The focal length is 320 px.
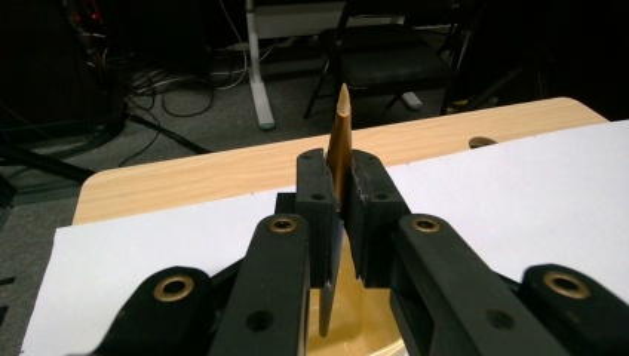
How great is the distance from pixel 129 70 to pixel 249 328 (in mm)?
1978

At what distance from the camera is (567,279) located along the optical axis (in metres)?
0.06

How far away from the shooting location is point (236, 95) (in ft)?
5.30

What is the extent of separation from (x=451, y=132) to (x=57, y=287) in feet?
1.69

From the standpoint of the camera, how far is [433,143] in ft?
1.55

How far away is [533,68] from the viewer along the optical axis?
4.104ft

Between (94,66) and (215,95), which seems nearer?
(94,66)

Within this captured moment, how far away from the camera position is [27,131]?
126.9 centimetres

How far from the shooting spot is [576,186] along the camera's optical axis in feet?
1.30

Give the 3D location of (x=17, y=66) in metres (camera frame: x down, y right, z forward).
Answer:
(-0.387, -1.029, 1.111)

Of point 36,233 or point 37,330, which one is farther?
point 36,233

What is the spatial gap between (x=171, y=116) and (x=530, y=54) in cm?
152.8

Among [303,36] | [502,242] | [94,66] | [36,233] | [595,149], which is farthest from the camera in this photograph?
[303,36]

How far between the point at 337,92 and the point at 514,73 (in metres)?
0.79

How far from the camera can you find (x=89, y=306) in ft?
0.90

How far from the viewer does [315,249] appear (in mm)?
84

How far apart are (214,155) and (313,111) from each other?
1147 mm

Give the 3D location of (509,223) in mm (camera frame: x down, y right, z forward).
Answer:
(51, 217, 352)

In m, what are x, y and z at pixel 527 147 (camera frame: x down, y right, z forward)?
(-0.041, 0.295, 0.438)

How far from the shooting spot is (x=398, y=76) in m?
1.01

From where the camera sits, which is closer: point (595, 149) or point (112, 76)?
point (595, 149)

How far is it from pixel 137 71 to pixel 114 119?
19.48 inches

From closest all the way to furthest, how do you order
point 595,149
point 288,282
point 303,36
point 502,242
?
1. point 288,282
2. point 502,242
3. point 595,149
4. point 303,36
